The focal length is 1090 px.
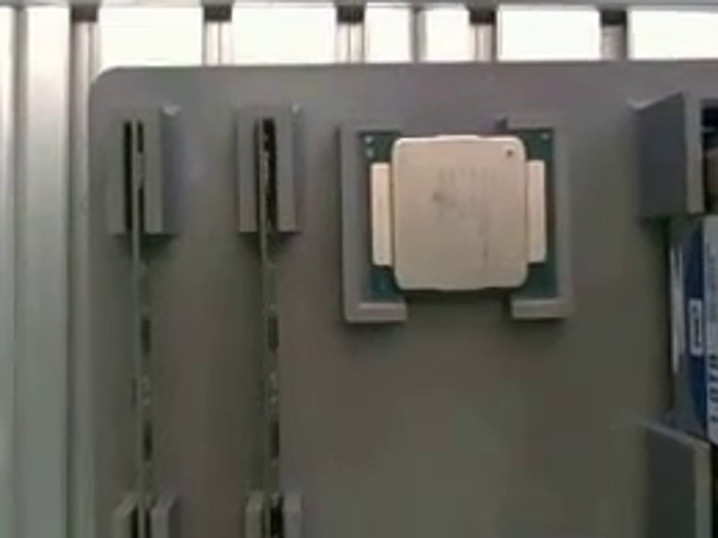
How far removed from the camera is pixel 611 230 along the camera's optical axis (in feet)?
1.06

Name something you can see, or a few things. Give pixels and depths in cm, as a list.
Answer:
- ram [266,371]: 31.3 cm
- grey holder [506,481]: 32.1 cm
- processor [454,213]: 30.5 cm

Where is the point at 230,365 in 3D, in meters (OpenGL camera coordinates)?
(-0.037, -0.028, -0.315)

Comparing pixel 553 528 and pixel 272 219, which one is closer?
pixel 272 219

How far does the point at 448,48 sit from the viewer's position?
0.33 metres

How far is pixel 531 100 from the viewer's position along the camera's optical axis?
12.65 inches

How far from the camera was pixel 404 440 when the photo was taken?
31.8 centimetres

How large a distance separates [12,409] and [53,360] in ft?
0.06

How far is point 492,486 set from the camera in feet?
1.05

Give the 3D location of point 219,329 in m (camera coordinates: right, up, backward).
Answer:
(-0.040, -0.018, -0.315)

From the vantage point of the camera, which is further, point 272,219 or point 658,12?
point 658,12

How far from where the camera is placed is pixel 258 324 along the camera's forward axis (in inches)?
12.41

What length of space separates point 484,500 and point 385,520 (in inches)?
1.16

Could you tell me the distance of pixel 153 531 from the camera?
0.973 ft

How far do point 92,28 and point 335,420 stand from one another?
138 millimetres

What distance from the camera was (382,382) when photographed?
0.32 m

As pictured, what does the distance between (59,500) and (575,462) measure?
0.502 feet

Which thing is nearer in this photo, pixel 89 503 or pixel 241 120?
pixel 241 120
